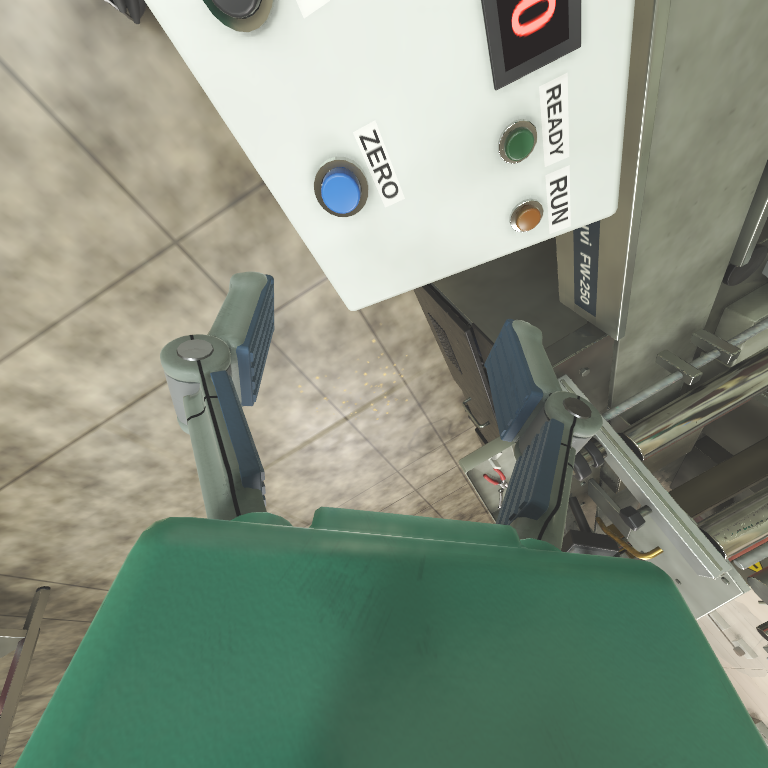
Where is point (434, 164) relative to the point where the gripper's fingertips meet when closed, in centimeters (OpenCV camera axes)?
(2.9, -11.6, 8.7)

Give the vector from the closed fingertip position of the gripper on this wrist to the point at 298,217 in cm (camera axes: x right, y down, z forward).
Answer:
(-5.9, -9.5, 11.0)

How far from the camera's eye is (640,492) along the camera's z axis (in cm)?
43.6

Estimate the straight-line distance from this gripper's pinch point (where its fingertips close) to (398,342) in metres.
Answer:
1.239

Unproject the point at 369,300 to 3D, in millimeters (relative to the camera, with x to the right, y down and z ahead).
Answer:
(-12, -69, 291)

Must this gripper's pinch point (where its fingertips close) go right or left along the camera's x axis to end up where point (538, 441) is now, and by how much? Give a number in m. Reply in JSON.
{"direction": "right", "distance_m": 0.038}

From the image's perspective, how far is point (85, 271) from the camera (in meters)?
0.860

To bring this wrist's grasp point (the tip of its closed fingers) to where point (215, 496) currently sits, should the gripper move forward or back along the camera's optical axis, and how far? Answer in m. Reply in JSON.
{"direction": "back", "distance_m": 0.061}

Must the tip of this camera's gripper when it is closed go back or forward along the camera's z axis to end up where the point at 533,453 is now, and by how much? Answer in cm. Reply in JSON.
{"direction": "back", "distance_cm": 3.5}

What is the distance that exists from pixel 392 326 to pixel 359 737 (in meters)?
1.289

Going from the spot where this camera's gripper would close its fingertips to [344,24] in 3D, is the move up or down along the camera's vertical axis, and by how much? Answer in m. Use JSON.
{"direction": "up", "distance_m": 0.153}

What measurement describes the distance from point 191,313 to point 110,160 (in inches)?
15.03

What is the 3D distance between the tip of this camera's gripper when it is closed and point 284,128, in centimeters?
15.6

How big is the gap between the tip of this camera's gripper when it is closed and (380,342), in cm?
120.7

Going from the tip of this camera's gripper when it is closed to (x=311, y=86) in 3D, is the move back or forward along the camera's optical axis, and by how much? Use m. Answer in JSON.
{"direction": "forward", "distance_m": 0.057}

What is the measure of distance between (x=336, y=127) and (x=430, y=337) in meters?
1.219

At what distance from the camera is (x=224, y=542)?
4.0 cm

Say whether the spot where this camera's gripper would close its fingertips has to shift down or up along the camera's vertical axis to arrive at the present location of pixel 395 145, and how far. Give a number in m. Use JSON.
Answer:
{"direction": "up", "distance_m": 0.122}

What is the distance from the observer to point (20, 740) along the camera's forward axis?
2.562 metres

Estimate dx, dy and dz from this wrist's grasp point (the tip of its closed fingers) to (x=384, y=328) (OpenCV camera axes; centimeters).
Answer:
(0.0, -18.7, 116.3)
